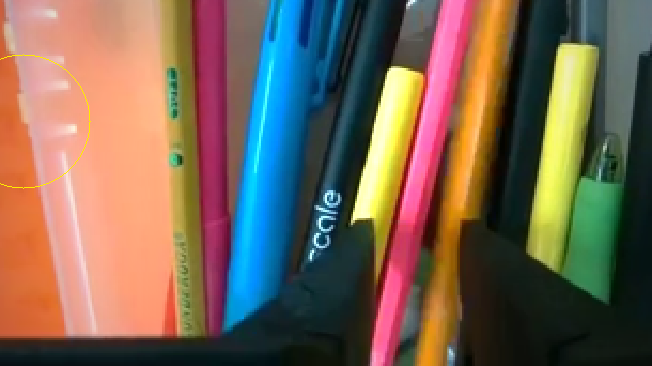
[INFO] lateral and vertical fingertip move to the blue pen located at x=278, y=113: 3.2 centimeters left / 2.9 centimeters up
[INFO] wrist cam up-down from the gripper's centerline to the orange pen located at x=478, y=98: 3.1 centimeters up
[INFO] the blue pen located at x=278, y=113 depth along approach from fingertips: 0.7 centimeters
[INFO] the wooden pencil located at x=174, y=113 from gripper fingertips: 6.4 centimeters
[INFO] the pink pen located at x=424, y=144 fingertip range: 2.3 centimeters
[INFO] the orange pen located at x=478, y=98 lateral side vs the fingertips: Right
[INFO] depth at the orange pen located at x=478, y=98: 10.9 centimeters
